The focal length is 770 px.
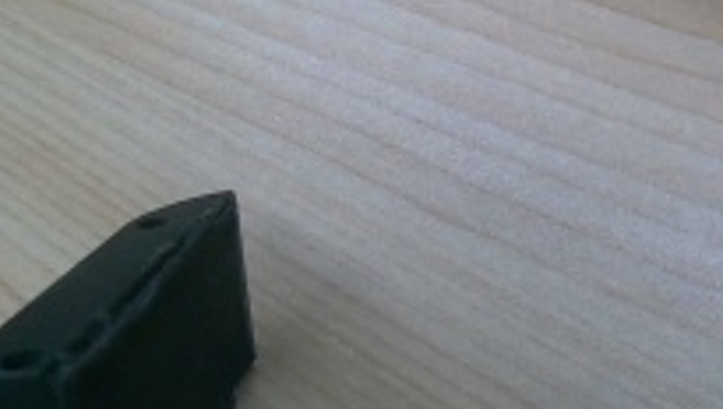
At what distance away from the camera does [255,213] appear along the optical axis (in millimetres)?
116

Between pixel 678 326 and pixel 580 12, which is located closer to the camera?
pixel 678 326

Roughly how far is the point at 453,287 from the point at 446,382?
0.01 m

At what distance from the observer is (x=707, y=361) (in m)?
0.10

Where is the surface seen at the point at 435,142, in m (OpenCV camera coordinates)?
(0.012, -0.009, 0.116)

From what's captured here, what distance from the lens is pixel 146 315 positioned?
6.7cm

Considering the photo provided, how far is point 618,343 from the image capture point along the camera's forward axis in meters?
0.10

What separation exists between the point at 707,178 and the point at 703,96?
1.4cm

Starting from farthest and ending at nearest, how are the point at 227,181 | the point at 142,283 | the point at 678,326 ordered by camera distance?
the point at 227,181, the point at 678,326, the point at 142,283

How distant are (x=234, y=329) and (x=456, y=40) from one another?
6.0 cm

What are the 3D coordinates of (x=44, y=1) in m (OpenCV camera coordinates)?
(-0.053, -0.035, 0.141)

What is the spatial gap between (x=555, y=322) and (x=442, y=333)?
1.5cm

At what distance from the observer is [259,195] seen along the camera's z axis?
0.12 meters

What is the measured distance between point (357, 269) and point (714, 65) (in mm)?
64

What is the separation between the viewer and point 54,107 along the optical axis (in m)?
0.13

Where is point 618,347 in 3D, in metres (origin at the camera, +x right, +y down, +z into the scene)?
(0.034, 0.019, 0.098)

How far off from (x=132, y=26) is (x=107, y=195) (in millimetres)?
32

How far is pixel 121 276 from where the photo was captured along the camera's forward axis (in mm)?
69

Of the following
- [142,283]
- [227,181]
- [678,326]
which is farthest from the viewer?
[227,181]

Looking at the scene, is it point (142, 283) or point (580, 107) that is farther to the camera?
point (580, 107)

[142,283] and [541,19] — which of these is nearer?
[142,283]

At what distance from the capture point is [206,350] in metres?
0.08

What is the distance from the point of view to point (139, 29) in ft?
0.44
